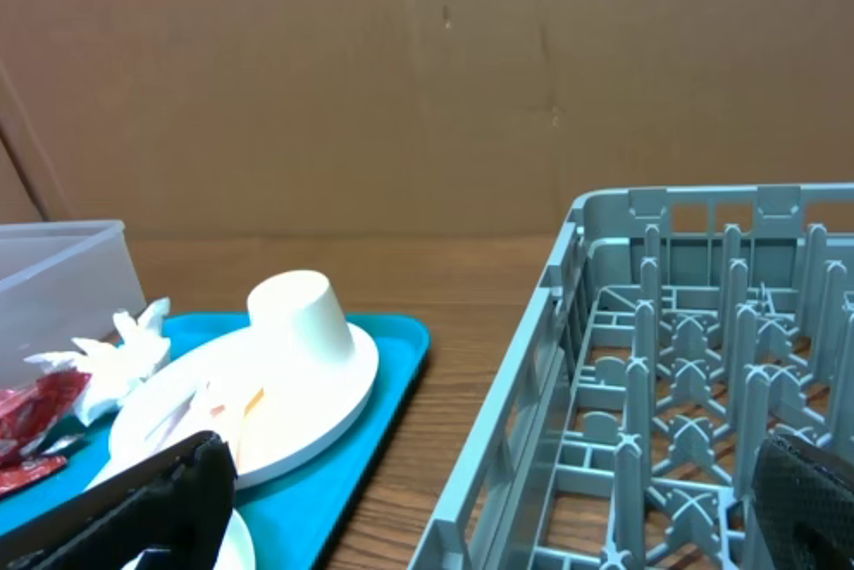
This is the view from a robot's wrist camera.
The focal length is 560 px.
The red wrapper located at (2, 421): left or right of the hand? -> left
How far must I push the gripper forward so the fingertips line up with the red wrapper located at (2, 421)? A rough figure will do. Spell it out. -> twenty-two centimetres
